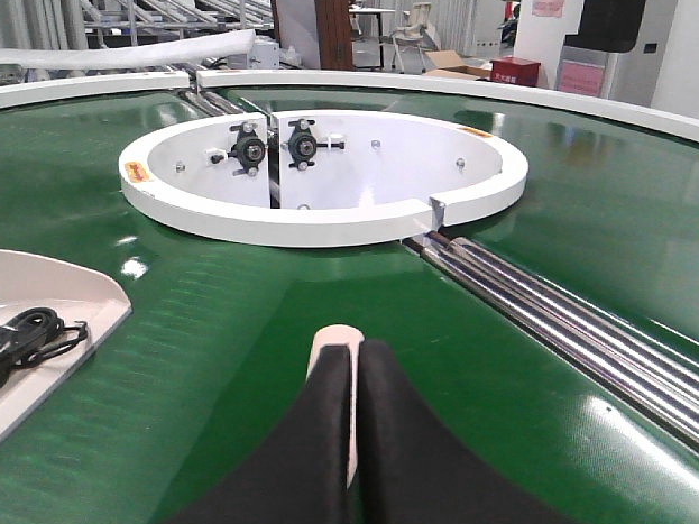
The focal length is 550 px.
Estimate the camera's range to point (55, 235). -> 67.3 centimeters
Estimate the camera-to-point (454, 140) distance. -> 106.1 centimeters
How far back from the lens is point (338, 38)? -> 201.7 centimeters
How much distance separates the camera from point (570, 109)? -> 143.7 centimeters
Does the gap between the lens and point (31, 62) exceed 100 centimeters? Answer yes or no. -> yes
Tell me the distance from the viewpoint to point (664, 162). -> 104.4 centimeters
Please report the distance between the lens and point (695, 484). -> 36.8 centimeters
